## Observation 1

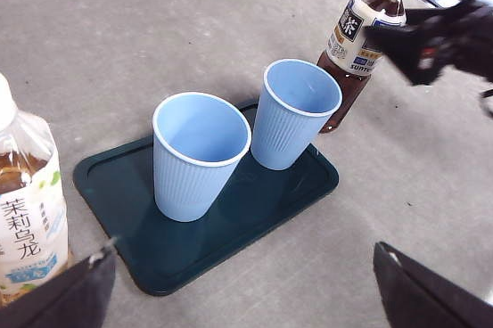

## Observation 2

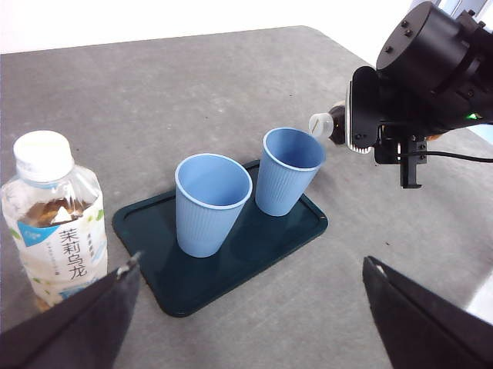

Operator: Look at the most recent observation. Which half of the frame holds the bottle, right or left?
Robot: Left
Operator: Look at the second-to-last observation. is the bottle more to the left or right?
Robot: Right
